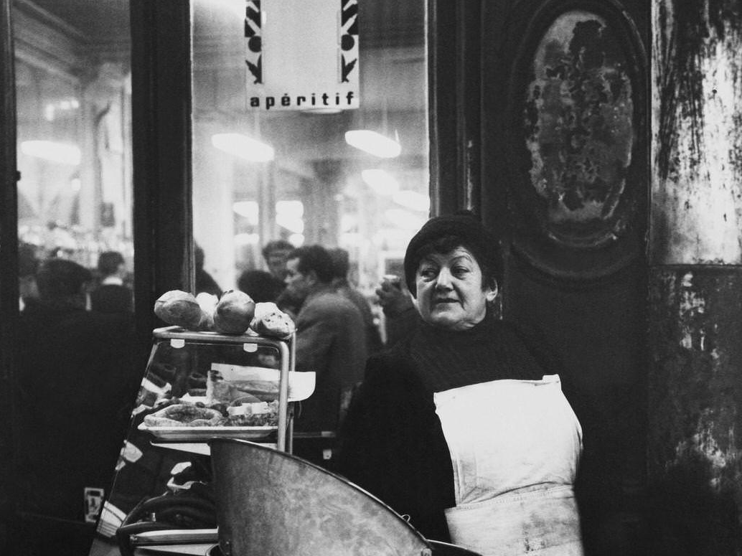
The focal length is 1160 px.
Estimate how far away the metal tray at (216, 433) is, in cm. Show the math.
Opposite edges: (142, 433), (277, 435)
Actual size ≈ 37.8 cm
Size in pixels = √((277 - 142)² + (435 - 433)²) = 135 px
Distance = focal length × actual size / size in pixels = 1160 × 37.8 / 135 = 324.8 cm
